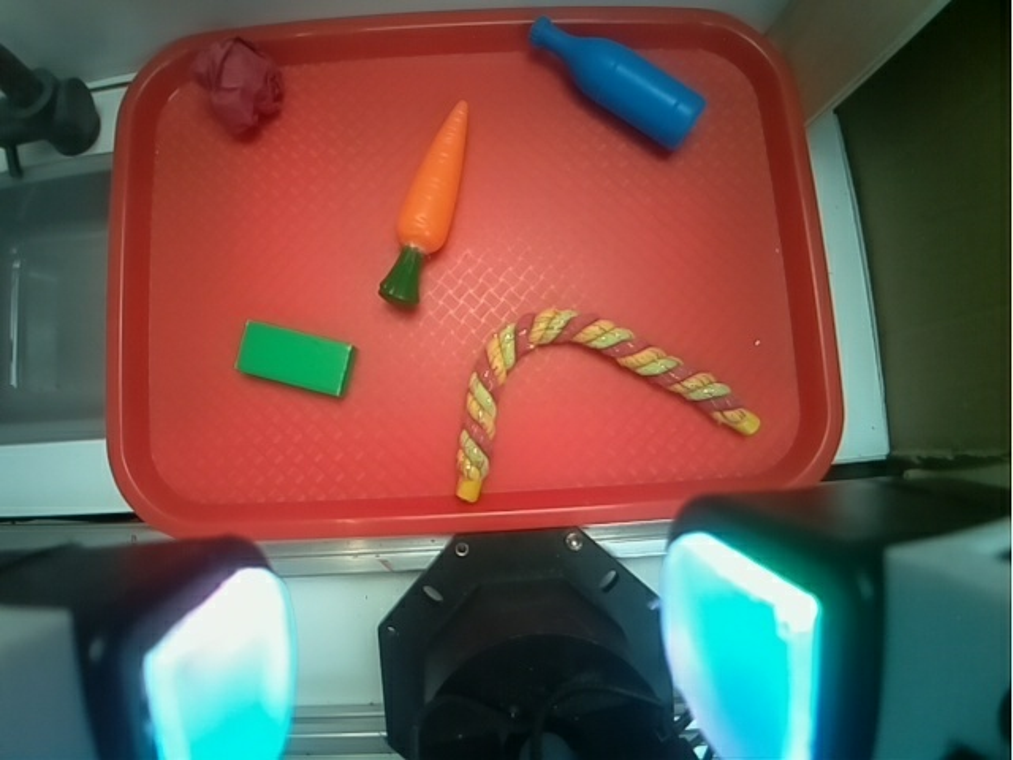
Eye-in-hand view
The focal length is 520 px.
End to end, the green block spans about 64 mm.
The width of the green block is 30 mm.
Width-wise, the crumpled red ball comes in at 53 mm.
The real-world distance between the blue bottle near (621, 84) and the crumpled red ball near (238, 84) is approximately 219 mm.
